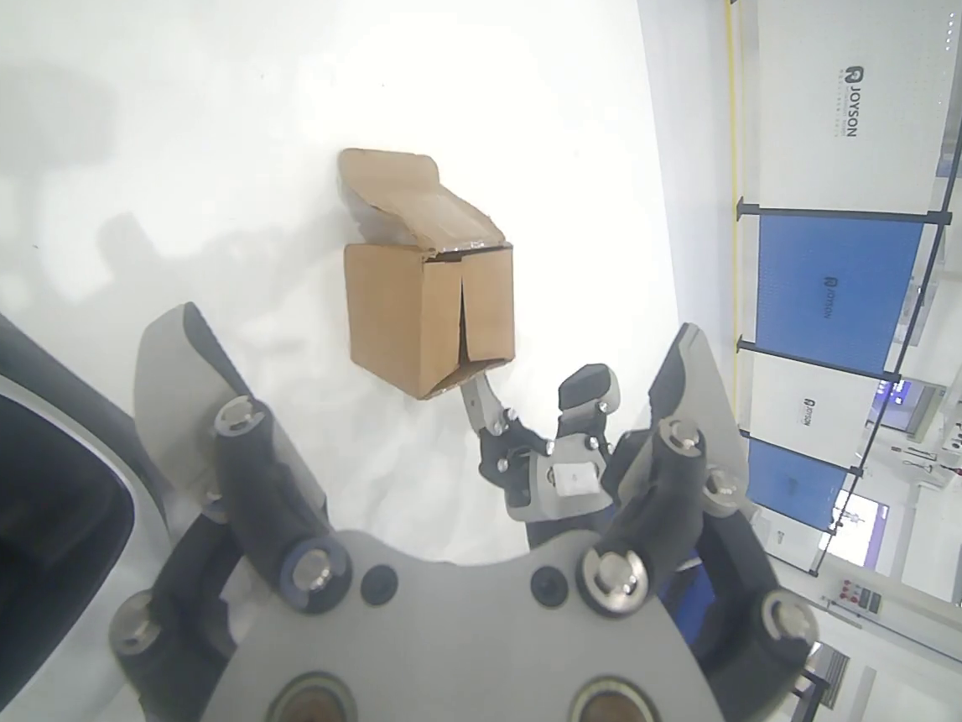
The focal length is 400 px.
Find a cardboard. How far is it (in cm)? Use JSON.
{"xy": [429, 309], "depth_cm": 22.2}
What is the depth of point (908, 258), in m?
2.312
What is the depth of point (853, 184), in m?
2.330
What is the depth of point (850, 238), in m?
2.499
